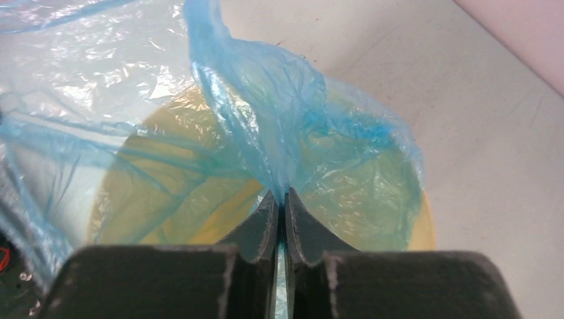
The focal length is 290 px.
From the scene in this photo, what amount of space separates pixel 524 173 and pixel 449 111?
0.474 feet

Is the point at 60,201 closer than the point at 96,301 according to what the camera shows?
No

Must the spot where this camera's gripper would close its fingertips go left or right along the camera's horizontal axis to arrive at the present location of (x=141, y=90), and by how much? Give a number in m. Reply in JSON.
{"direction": "left", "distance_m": 0.230}

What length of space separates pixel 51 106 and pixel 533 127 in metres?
0.760

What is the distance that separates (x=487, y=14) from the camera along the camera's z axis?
1.484ft

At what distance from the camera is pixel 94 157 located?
433 mm

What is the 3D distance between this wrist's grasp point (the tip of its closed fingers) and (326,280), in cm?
11.9

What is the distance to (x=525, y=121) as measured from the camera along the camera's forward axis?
1.460 ft

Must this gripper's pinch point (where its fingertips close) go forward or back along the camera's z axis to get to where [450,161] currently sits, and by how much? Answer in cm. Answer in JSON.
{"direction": "forward", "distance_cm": 29.1}

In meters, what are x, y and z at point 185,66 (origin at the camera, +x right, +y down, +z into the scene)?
(-0.162, -0.153, 0.471)

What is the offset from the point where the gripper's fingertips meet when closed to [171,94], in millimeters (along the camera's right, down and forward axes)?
(-180, -123, 311)

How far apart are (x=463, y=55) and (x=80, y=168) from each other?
631 millimetres

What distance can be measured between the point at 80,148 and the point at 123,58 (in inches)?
6.41

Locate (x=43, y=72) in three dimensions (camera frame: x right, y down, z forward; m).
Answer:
(-0.394, -0.143, 0.464)

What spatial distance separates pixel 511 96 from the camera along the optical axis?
1.480 ft

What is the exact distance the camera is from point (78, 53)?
1.552 feet

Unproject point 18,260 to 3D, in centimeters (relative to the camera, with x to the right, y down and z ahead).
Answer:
(-39.8, 15.2, 42.5)

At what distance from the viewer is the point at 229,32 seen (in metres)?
0.479

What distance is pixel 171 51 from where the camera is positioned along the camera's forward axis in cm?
47.4

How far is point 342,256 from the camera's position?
32 mm

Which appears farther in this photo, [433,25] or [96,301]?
[433,25]

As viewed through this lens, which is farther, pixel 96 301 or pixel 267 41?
pixel 267 41

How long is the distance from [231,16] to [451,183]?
1.472ft

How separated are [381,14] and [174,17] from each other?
13.77 inches

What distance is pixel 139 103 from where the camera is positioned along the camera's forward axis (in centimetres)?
45.5
